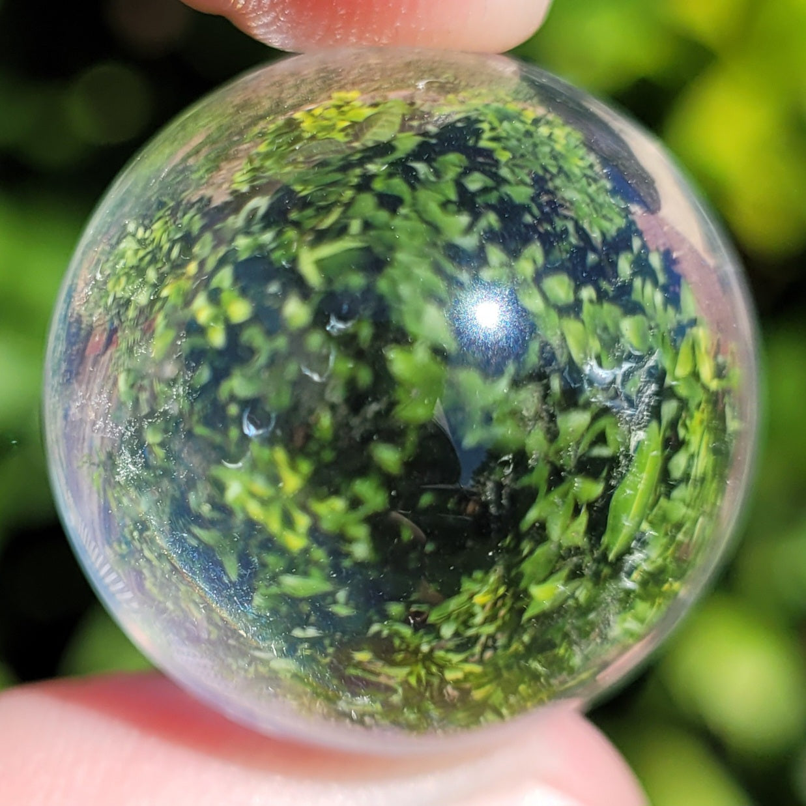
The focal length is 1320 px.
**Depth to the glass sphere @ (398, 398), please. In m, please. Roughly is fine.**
The camera is 0.04 m from the glass sphere @ (398, 398).

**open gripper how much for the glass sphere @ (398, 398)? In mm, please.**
I'd estimate 22 mm.

